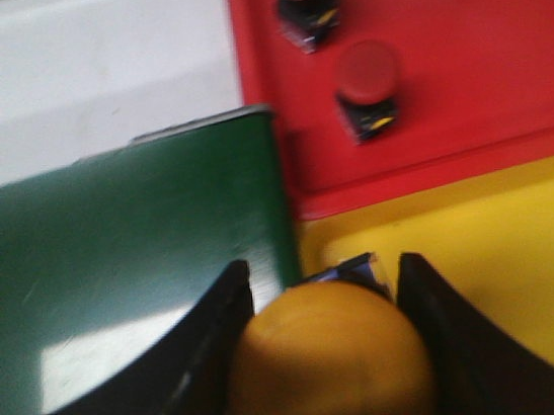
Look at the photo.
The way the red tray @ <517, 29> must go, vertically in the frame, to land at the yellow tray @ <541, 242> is down.
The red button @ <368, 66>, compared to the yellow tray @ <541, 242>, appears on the left side in the image.
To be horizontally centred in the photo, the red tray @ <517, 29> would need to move left.
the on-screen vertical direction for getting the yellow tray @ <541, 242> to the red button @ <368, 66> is up
